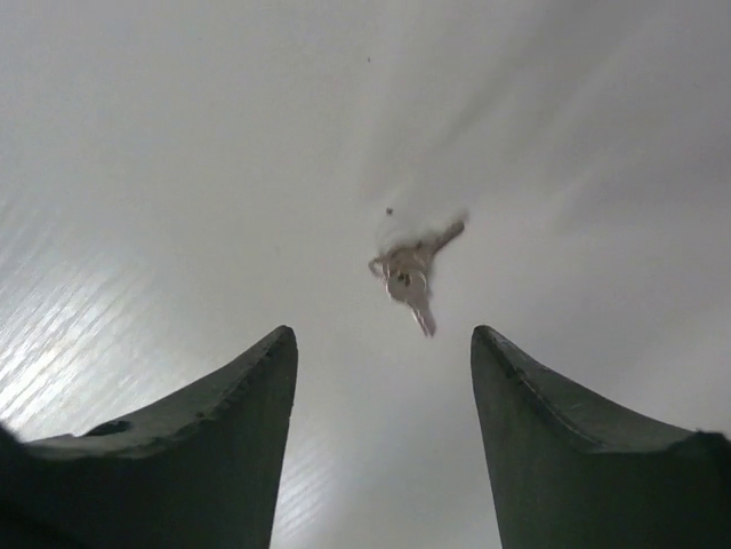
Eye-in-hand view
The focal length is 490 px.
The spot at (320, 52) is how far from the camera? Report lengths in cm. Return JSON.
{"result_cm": 15.2}
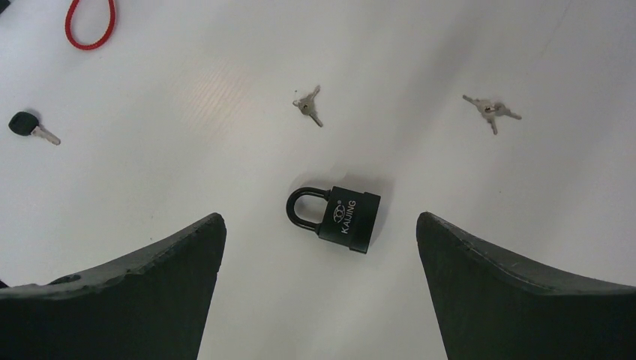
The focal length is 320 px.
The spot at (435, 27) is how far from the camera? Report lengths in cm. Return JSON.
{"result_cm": 37.9}
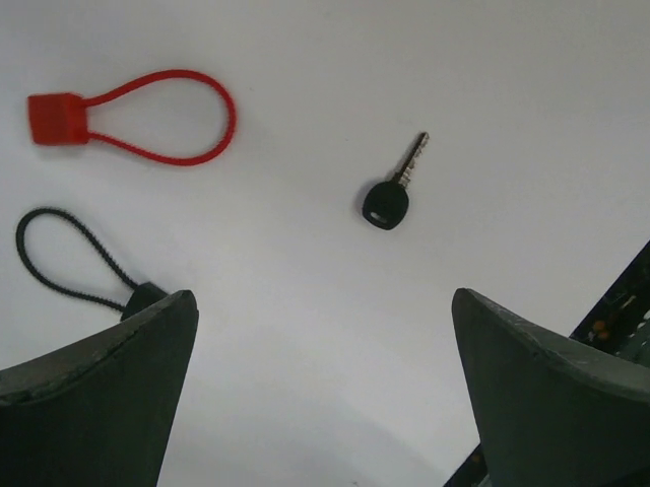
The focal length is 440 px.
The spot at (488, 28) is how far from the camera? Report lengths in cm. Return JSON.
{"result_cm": 24.6}
